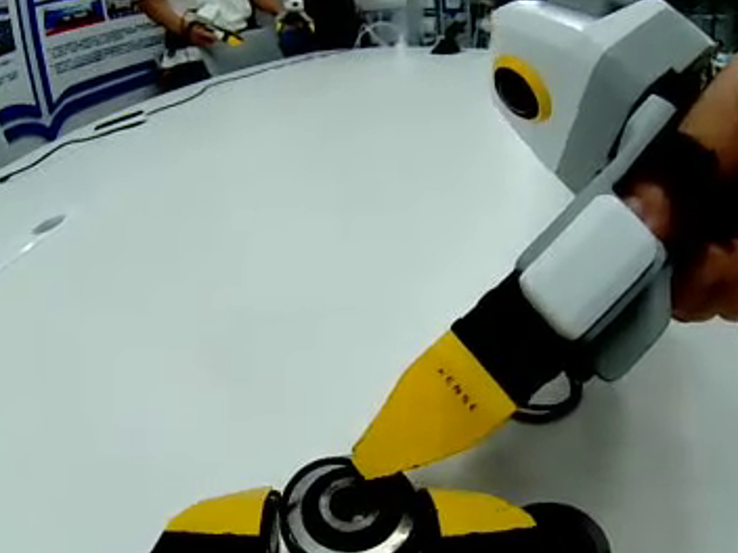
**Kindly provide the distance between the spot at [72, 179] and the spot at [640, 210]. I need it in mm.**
around 656 millimetres

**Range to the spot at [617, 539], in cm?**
around 11.8 centimetres

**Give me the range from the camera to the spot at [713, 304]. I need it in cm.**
around 11.0 centimetres

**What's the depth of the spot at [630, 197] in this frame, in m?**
around 0.094 metres

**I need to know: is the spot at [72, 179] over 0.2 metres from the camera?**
yep

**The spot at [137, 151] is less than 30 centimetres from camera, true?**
nope

